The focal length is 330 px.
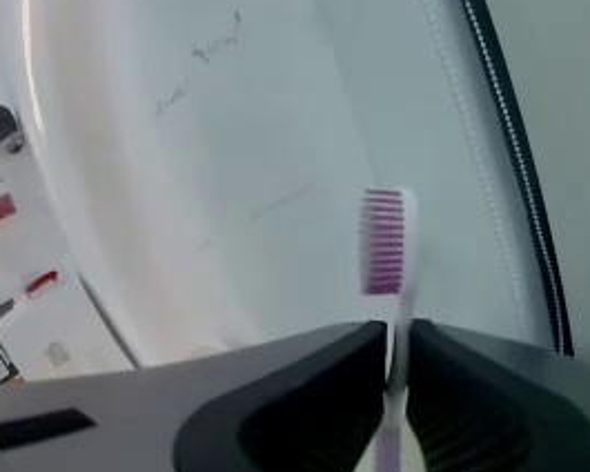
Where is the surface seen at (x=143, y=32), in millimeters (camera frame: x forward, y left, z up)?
(198, 107, 124)

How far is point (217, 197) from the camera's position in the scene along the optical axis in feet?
0.72

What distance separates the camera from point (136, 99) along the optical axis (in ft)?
0.80

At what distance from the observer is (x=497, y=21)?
0.558ft

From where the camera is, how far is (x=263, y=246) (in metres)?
0.21

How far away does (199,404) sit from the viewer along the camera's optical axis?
69mm

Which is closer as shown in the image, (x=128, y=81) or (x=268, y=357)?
(x=268, y=357)

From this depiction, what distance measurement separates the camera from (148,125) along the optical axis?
247 millimetres

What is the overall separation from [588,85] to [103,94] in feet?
1.30

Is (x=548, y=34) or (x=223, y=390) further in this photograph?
(x=548, y=34)

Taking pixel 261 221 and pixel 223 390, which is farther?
pixel 261 221

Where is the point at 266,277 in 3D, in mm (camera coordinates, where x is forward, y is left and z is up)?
(228, 19, -27)

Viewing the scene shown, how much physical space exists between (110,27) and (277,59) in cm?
19.1

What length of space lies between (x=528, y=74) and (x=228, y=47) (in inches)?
7.69

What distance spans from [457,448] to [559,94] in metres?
0.22

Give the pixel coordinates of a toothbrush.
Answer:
(386, 263)

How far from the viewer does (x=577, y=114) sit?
165mm

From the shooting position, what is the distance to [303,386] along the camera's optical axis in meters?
0.08
